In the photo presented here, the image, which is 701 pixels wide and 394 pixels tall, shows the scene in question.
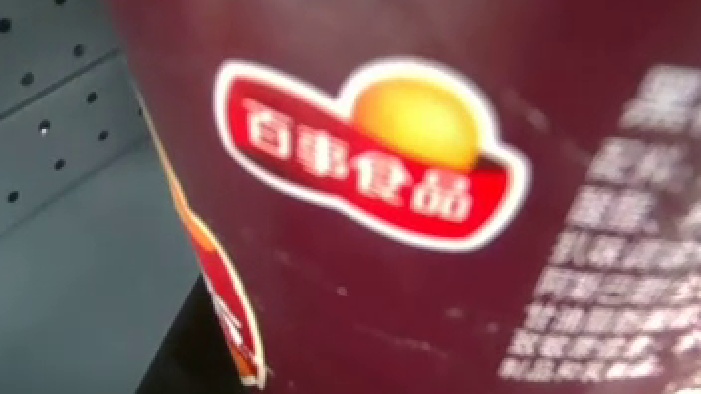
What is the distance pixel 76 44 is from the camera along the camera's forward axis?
25.9 centimetres

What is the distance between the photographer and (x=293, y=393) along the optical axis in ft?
0.200

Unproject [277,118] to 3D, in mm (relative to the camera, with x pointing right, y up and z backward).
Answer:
(-4, 5, -41)

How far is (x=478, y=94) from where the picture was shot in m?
0.035

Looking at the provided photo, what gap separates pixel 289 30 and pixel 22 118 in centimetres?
25.1

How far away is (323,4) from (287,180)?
1.3 centimetres

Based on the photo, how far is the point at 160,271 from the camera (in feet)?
0.938

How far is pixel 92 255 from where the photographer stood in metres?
0.282

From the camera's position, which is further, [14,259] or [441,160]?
[14,259]

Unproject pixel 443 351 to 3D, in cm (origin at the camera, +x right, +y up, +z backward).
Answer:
(0.7, -1.2, -4.9)

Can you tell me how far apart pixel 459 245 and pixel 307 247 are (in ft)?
0.036

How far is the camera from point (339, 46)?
0.118 ft

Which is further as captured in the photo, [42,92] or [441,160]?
[42,92]

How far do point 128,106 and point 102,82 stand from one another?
2.0 cm

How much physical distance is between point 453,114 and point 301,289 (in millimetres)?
20

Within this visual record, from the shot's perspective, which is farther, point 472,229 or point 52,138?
point 52,138

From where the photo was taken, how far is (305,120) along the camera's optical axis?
0.130ft

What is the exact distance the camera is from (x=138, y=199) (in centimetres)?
30.1

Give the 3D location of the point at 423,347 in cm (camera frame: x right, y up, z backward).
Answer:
(0.6, -1.2, -4.9)

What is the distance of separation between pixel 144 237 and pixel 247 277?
255 millimetres

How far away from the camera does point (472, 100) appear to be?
0.117 ft
